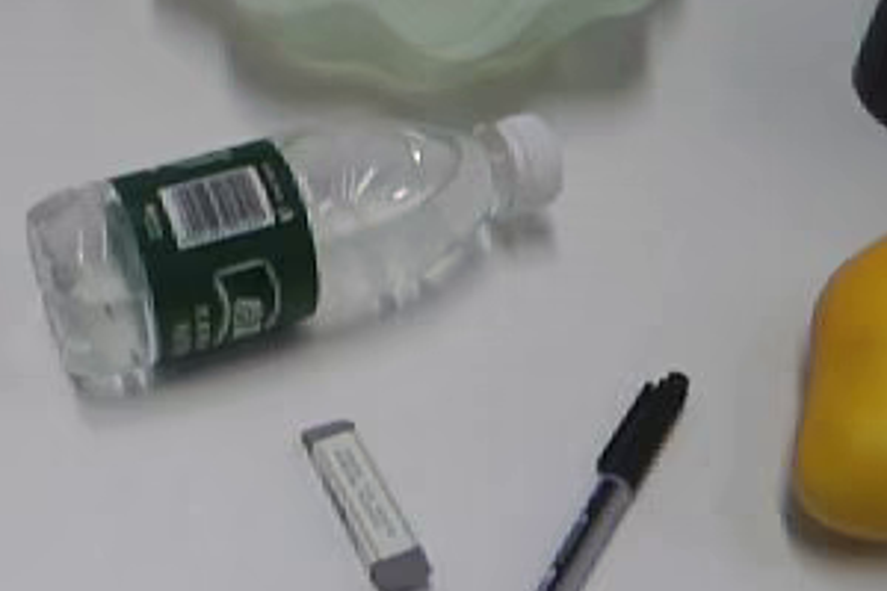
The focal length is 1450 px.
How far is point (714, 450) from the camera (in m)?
0.449
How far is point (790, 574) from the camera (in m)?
0.422
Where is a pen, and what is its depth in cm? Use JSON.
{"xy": [648, 421], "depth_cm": 44.6}
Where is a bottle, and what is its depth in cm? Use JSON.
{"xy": [320, 229], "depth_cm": 44.6}
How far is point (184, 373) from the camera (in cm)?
46.7
